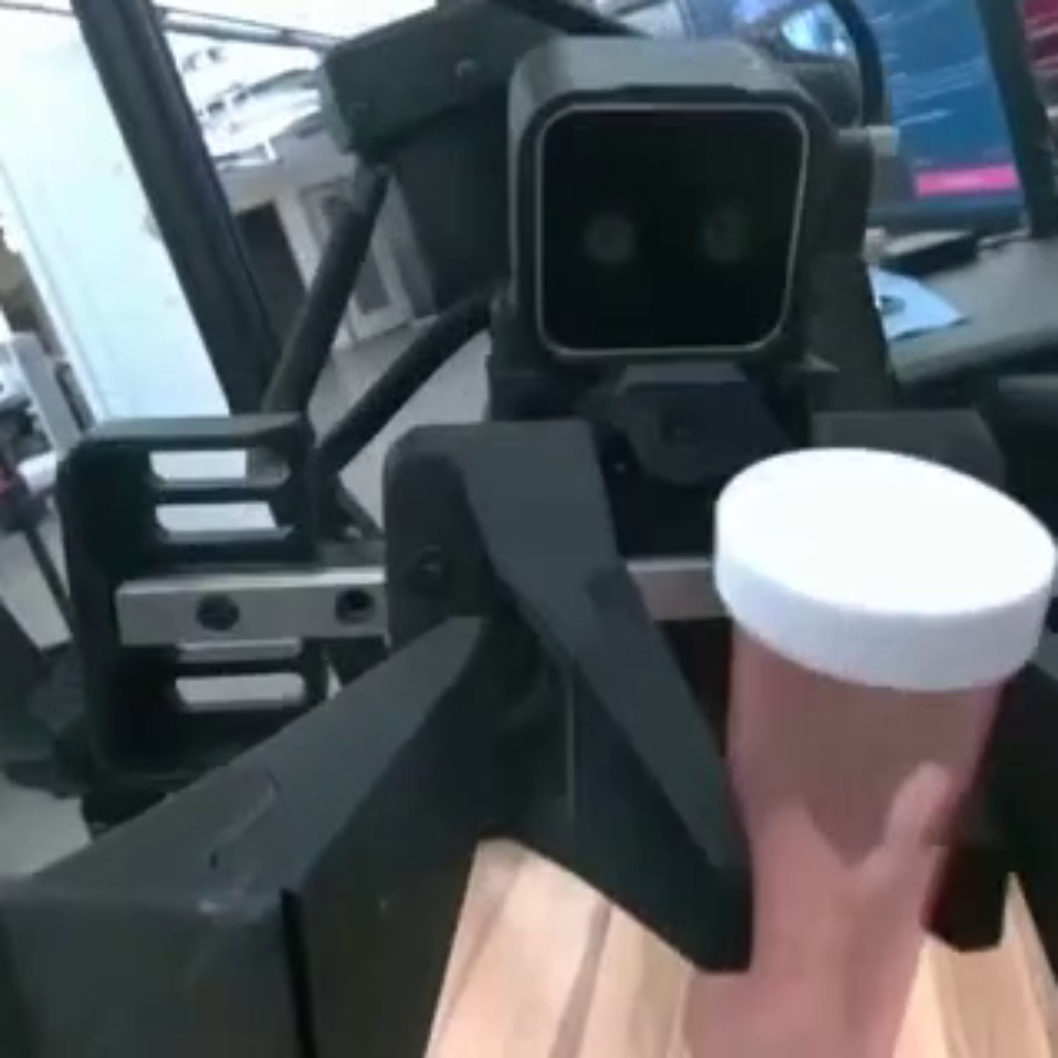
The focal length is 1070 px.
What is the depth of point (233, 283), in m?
0.646
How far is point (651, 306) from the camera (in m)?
0.178
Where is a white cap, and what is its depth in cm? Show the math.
Location: (883, 565)
Edges: (718, 542), (1048, 597)
Size in pixels = √((1048 − 718)² + (597 − 542)²) = 335 px
Physical size ≈ 2.5 cm
Distance from the camera = focal length × physical size ÷ size in pixels = 1070 × 2.5 ÷ 335 = 8.0 cm
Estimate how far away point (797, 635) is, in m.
0.079
